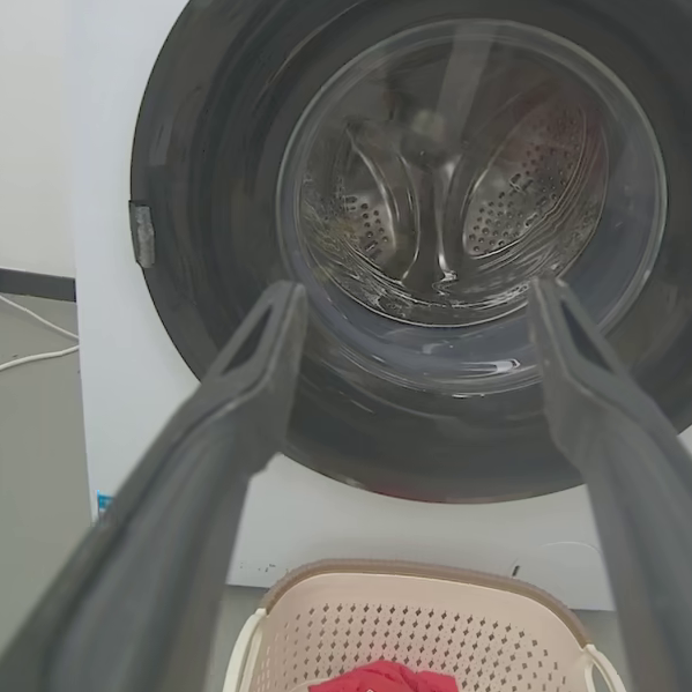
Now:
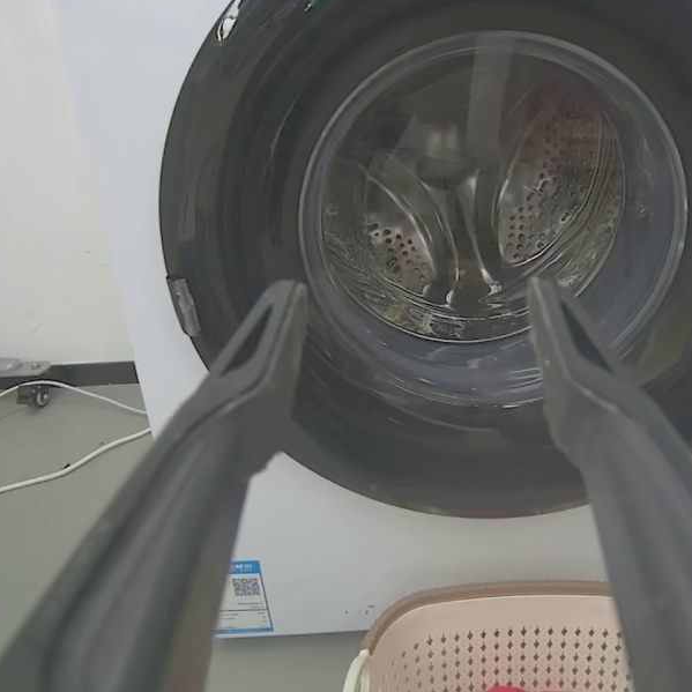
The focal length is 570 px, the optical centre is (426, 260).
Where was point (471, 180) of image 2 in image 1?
[450, 166]
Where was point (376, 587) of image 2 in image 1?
[280, 548]
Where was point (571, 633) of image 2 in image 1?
[463, 620]
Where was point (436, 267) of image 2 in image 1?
[396, 244]
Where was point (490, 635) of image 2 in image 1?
[385, 611]
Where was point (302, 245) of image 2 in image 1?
[277, 196]
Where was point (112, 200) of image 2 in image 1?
[85, 108]
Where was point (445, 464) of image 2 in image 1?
[377, 441]
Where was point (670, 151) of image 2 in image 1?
[659, 181]
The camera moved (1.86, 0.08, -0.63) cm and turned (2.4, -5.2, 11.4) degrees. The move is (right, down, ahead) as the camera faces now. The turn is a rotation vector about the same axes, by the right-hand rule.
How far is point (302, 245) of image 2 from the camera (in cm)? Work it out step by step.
Same point in image 1: (277, 196)
Lens distortion: small
Corrected for the turn = (277, 196) rotated by (-2.4, 5.2, -11.4) degrees = (324, 246)
Disparity in x = 324 - 302 = 22 px
Pixels from centre = 324 - 426 = -102 px
Depth = (focal length · move right - pixels from centre · move ahead) / disparity = (570 · 1.86 - (-102) · (-0.63)) / 22 = (1060.2 - 64.26) / 22 = 995.94 / 22 = 45.3 cm
